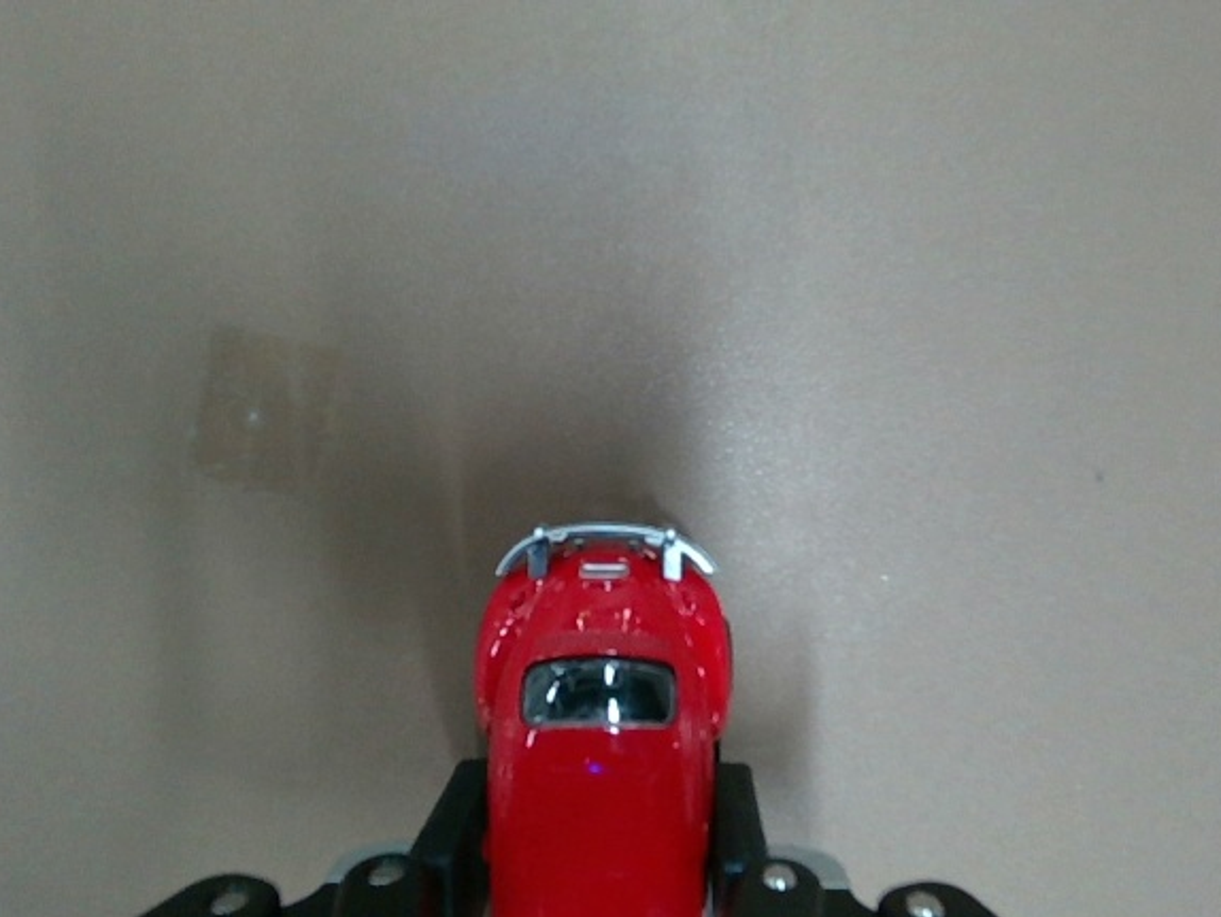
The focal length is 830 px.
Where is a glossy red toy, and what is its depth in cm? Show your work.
Position in the image: (603, 643)
Edges: (490, 772), (713, 772)
Apparent span = 713 - 490 = 223 px
True span ~ 3.5 cm
Depth = focal length * true span / apparent span = 830 * 3.5 / 223 = 13.0 cm
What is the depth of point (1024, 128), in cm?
16.2
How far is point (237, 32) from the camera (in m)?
0.145
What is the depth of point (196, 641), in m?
0.155
